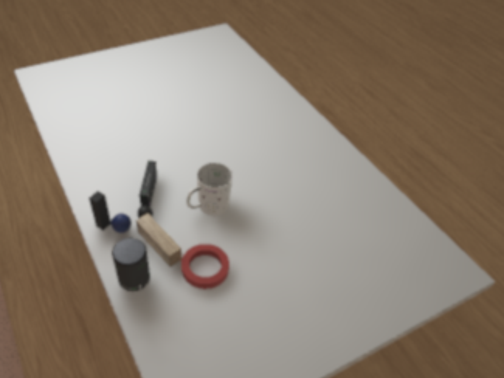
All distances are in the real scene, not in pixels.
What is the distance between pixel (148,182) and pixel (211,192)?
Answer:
17.9 centimeters
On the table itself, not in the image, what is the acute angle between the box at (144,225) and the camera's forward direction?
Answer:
48°
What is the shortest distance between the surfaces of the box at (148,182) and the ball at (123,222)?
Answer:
5.0 centimeters
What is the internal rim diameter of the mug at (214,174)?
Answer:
8.6 centimeters
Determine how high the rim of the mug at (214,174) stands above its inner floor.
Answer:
10.7 centimeters
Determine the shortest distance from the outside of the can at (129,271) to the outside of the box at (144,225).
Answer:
4.5 centimeters
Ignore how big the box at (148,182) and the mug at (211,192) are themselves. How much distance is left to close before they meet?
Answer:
9.9 centimeters
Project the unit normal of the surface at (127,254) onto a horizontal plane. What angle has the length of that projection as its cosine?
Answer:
89°
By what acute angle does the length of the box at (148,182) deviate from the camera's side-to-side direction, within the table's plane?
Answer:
88°
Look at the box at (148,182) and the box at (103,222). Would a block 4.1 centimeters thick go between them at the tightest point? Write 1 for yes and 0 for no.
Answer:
1
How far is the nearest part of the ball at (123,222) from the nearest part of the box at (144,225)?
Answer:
1.4 centimeters
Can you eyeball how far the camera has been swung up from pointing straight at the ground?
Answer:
44°
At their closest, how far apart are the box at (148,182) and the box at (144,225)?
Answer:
4.8 centimeters
